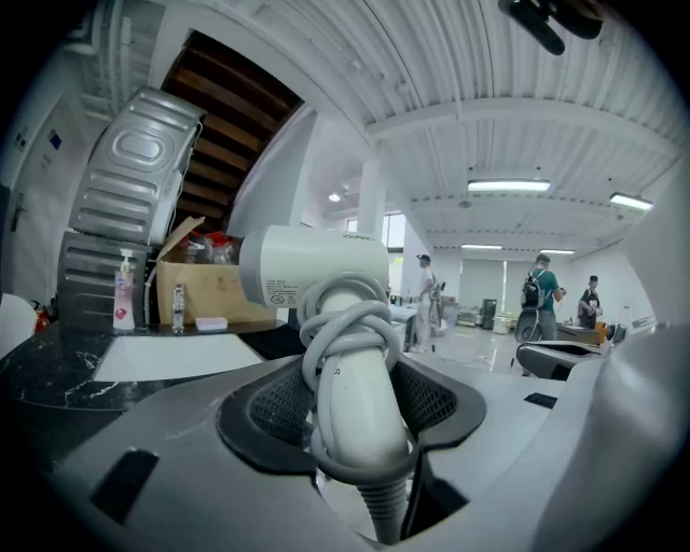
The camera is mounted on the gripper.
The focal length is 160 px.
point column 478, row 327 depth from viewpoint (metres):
4.16
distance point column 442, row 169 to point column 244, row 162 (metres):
2.64
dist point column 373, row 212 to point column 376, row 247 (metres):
1.73
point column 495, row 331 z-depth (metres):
3.78
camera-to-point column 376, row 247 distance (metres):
0.12
